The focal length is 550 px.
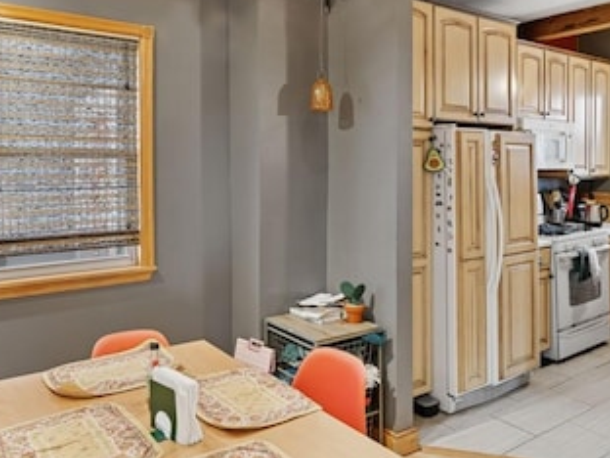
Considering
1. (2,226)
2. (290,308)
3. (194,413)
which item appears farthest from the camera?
(290,308)

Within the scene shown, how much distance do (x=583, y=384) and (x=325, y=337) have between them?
2.08 metres

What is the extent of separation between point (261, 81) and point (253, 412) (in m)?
1.75

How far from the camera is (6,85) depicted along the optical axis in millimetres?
2516

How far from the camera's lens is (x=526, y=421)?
10.8ft

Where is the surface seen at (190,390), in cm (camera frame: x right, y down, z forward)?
(-31, 43, 158)

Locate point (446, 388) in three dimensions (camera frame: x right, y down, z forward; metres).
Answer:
(0.83, 0.91, 3.35)

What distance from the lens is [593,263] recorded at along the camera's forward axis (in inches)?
164

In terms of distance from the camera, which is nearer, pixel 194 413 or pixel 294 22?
pixel 194 413

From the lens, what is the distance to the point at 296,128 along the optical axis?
3.04 meters

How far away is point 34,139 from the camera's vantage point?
2.62 meters

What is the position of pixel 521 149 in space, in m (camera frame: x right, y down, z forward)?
(1.43, -0.54, 3.56)

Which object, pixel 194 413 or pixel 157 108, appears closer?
pixel 194 413

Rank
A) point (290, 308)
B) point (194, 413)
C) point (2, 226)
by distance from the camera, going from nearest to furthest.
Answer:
point (194, 413) < point (2, 226) < point (290, 308)

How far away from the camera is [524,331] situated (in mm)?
3682

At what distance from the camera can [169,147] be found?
297 cm

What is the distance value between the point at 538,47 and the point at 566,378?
2.41 meters

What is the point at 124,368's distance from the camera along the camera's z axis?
2.10 m

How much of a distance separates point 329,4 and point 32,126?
1734 millimetres

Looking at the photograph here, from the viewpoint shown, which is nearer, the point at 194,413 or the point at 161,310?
the point at 194,413

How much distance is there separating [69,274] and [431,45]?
2302mm

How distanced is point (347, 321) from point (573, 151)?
278cm

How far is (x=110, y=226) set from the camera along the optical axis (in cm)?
289
